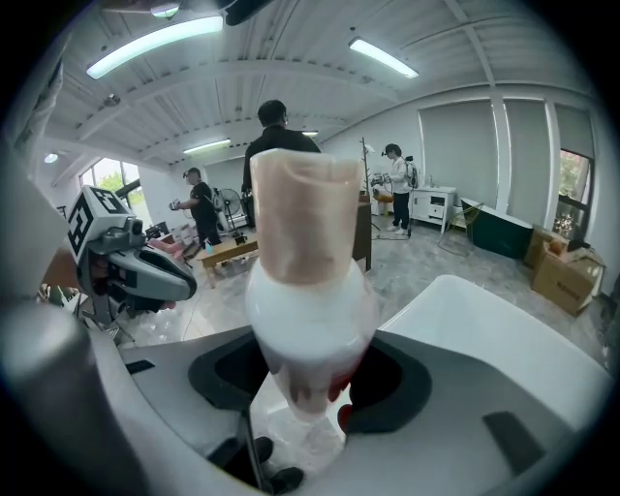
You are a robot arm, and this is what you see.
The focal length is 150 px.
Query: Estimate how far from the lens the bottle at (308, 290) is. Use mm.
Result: Roughly 66 millimetres from the viewpoint.
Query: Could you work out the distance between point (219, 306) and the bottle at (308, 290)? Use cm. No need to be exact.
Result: Best guess: 184 centimetres.
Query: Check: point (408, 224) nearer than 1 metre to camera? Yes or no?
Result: No
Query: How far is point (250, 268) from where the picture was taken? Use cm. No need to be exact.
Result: Roughly 214 centimetres from the viewpoint.
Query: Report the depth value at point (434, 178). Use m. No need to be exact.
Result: It's 2.47 metres away.
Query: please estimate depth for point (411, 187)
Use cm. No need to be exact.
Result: The depth is 205 centimetres.
